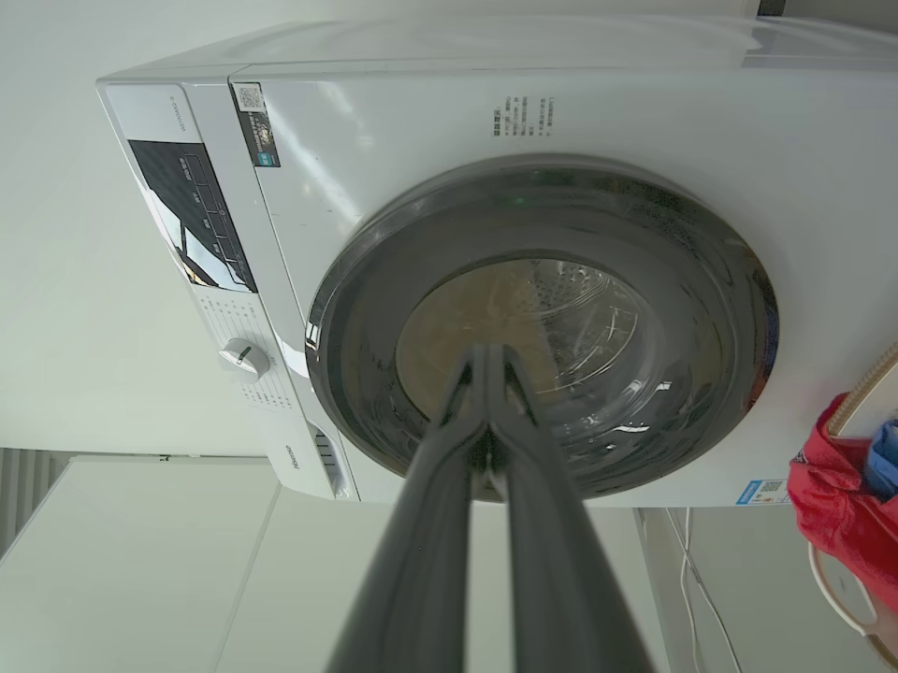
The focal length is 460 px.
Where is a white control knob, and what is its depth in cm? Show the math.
Pixel: (242, 358)
Edge pixels: (226, 344), (261, 375)
Size in the image = sqrt((261 - 226)^2 + (375 - 344)^2) = 47 px
Physical size: about 5.2 cm
Depth = focal length * physical size / size in the image = 460 * 5.2 / 47 = 50.9 cm
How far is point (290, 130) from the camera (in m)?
0.368
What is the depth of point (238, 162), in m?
0.393
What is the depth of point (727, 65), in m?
0.341
